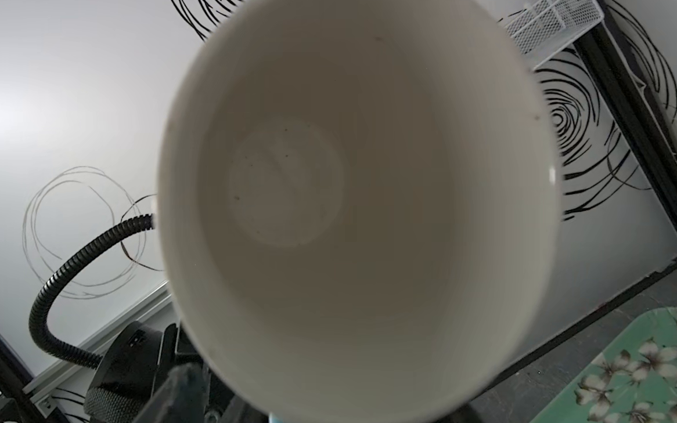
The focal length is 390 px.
Please identify which of point (643,56) and point (604,239) is nearest the camera.
point (643,56)

How far from the camera would you say point (59,254) is in cm? Number only.
60.6

Please tell me the depth of point (169,50) as seen from the camera. In cm, please. Number only.
54.1

Need to know the nearer one: point (197,400) or point (176,48).
point (197,400)

What distance is point (659,411) from the camera at in cm? Number only.
48.5

